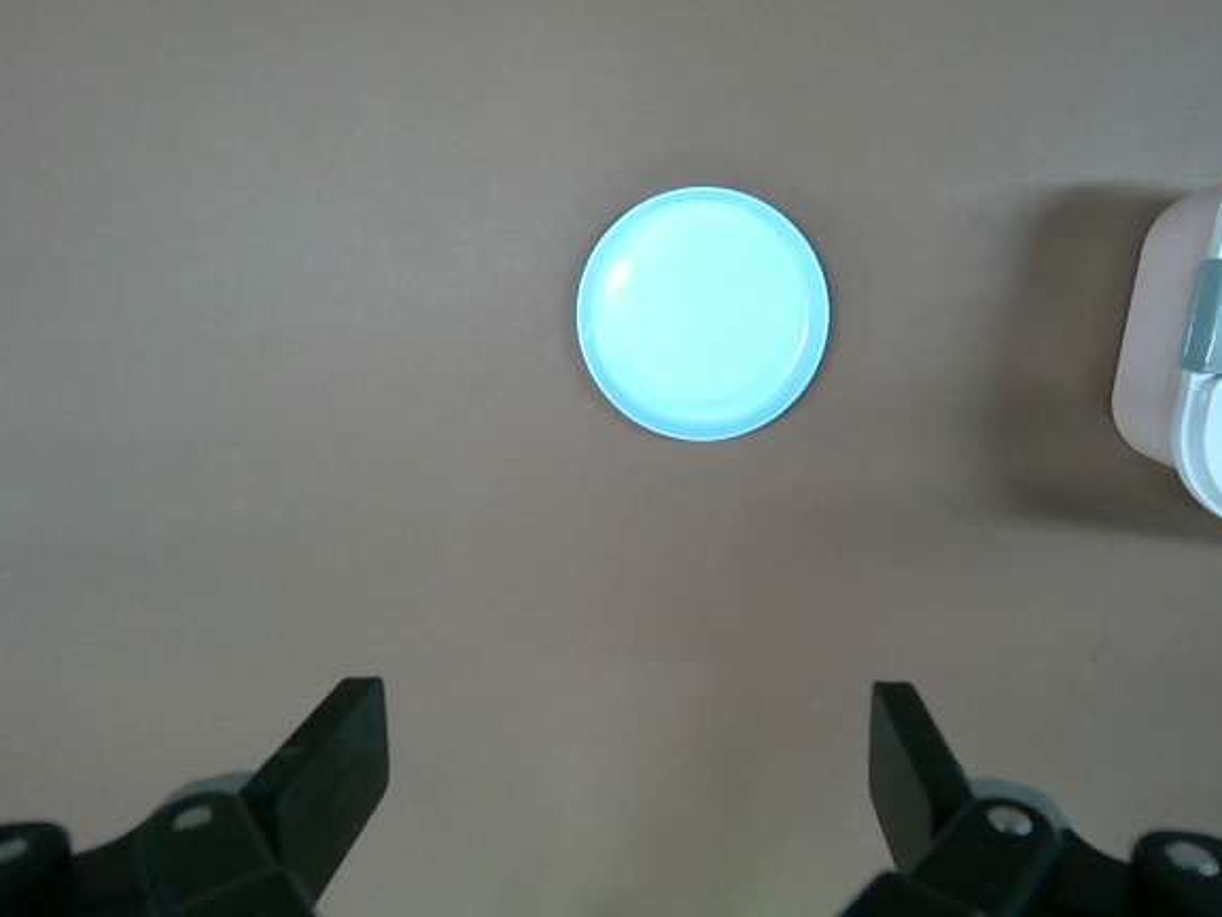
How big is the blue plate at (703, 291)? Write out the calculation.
Real size: about 18.4 cm
Opposite edges: (614, 402), (791, 225)
Size in pixels = sqrt((791 - 614)^2 + (402 - 225)^2) = 250 px
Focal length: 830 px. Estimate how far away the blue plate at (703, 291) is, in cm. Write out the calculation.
Depth = focal length * real size / size in pixels = 830 * 18.4 / 250 = 61.1 cm
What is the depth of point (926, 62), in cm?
59.6
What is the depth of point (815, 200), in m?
0.610
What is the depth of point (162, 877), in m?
0.093
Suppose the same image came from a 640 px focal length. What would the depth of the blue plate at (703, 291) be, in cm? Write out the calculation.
Depth = focal length * real size / size in pixels = 640 * 18.4 / 250 = 47.1 cm
